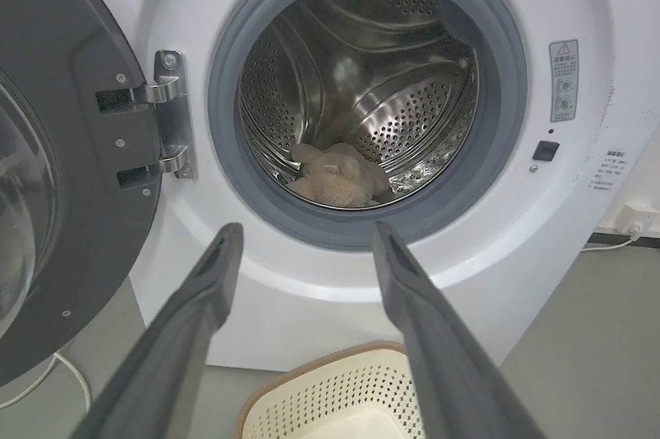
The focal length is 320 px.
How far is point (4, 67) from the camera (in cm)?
21.8
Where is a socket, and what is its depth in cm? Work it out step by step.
Pixel: (638, 212)
Edges: (626, 233), (644, 203)
Size in the image = √((644 − 626)² + (233 − 203)²) = 35 px
Actual size ≈ 10.5 cm
Distance = focal length × actual size ÷ size in the image = 320 × 10.5 ÷ 35 = 96.0 cm
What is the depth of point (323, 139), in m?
0.742
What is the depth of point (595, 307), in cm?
79.9
